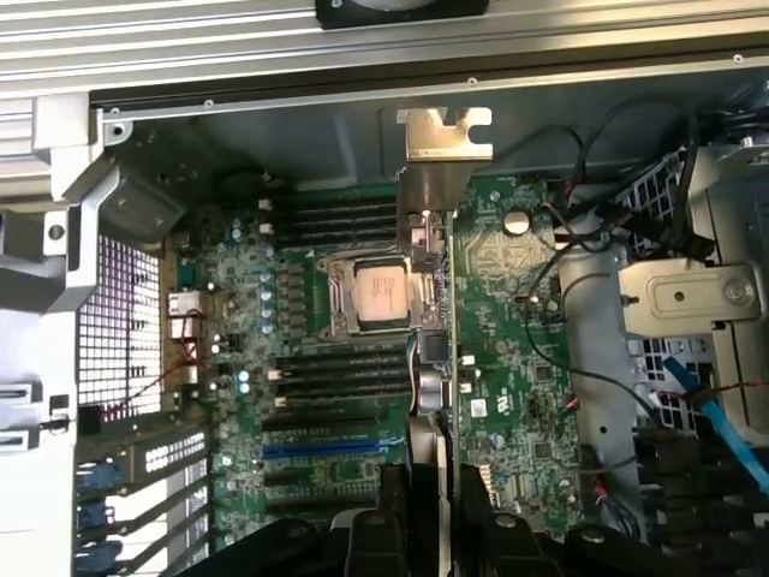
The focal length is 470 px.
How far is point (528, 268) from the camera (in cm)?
38.0
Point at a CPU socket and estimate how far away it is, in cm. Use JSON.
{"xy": [377, 297], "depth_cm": 37.4}
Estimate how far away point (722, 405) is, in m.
0.287
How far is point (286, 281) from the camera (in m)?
0.384
